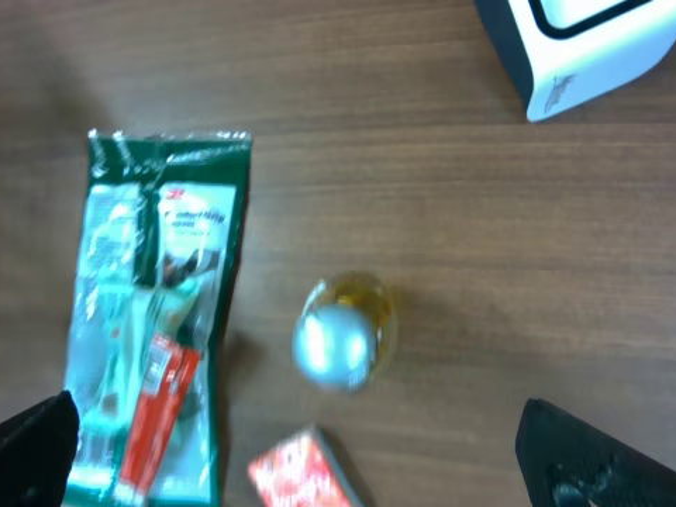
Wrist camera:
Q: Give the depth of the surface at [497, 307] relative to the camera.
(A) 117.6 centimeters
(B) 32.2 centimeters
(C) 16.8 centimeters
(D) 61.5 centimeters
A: B
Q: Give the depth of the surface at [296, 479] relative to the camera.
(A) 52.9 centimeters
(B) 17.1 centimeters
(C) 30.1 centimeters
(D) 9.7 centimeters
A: C
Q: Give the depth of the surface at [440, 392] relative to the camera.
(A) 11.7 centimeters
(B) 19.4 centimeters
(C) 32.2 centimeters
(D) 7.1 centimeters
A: C
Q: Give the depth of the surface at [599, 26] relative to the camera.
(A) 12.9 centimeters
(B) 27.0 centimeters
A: B
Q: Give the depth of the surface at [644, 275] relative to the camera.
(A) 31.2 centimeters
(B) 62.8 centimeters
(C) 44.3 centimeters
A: A
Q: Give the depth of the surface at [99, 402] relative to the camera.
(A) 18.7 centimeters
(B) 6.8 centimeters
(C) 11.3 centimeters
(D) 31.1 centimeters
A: D
